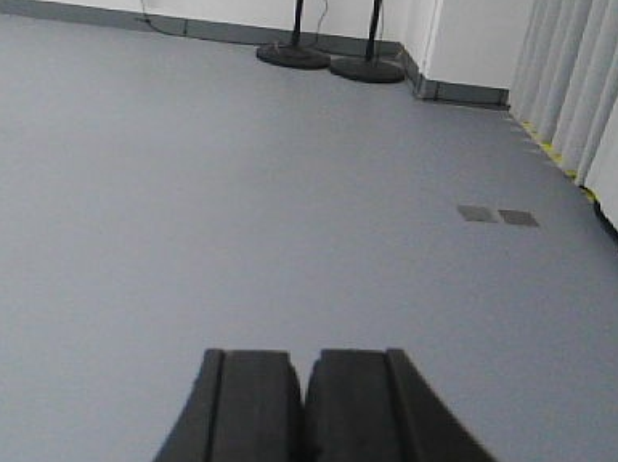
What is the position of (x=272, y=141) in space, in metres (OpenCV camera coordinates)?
(-0.136, -0.329, 2.908)

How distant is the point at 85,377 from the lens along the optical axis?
1.566 m

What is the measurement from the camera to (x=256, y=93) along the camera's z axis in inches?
134.72

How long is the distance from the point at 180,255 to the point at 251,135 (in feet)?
3.240

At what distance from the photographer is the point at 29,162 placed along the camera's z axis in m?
2.457

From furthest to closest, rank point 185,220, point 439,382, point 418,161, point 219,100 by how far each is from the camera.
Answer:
point 219,100 > point 418,161 > point 185,220 > point 439,382

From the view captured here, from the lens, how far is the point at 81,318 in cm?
174.4

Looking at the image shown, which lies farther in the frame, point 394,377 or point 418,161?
point 418,161

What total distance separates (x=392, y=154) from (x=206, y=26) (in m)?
1.744

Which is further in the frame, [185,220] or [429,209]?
[429,209]

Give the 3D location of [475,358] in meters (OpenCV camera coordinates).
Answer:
(0.372, 0.285, 1.795)

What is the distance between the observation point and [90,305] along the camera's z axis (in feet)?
5.884

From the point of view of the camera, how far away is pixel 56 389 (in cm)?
152.7

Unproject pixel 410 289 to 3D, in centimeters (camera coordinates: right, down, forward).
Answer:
(25.7, 14.9, 203.3)

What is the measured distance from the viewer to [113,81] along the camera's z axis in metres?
3.334

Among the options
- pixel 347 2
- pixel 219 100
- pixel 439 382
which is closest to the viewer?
pixel 439 382

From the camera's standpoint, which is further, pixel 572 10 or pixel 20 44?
pixel 20 44

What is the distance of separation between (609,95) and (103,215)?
165.9 cm

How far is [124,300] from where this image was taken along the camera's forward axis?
1.823 metres

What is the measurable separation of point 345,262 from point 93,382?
0.792 metres

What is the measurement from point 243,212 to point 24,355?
0.867 meters

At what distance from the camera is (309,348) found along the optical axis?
1.736 m

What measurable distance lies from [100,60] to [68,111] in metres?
0.773
